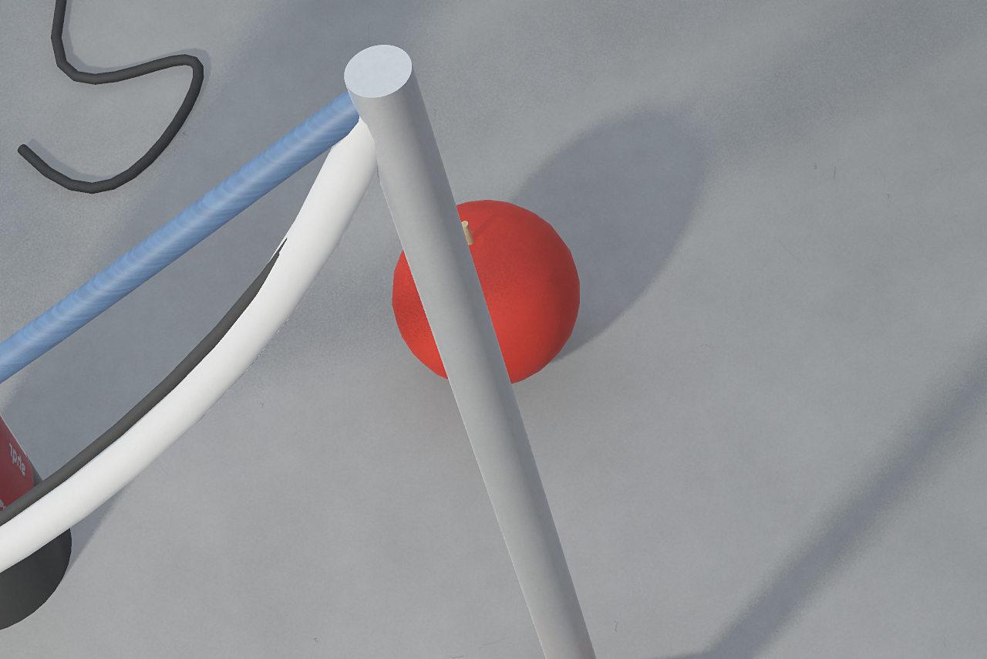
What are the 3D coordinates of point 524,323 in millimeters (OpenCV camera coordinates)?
(10, -2, 783)

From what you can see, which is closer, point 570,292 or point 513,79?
point 570,292

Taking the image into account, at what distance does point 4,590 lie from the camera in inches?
31.01

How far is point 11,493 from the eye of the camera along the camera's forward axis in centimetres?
76.8

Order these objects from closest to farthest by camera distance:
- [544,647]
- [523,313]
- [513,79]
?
[544,647] → [523,313] → [513,79]

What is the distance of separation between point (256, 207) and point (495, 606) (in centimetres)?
20.3

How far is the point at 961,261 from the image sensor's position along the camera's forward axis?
82.0cm

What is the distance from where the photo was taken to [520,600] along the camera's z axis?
77.4 centimetres

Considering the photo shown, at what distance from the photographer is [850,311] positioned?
0.82 metres

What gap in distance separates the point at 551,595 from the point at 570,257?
0.689 feet

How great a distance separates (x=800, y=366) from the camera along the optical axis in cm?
80.7

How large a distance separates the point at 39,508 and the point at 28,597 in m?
0.24

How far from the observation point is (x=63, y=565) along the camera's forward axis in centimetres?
81.0

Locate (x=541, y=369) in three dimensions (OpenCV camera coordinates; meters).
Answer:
(0.017, 0.014, 0.810)

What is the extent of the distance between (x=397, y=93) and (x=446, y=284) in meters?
0.06

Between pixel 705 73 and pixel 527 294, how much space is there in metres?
0.15

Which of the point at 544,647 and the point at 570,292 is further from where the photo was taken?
the point at 570,292

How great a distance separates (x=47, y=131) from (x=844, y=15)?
31.8cm

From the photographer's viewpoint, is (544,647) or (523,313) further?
(523,313)

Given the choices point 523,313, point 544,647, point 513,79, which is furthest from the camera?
point 513,79

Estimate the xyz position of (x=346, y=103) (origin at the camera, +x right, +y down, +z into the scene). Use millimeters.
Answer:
(-29, -45, 462)

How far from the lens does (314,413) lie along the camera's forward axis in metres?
0.83

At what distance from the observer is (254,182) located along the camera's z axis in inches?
18.76
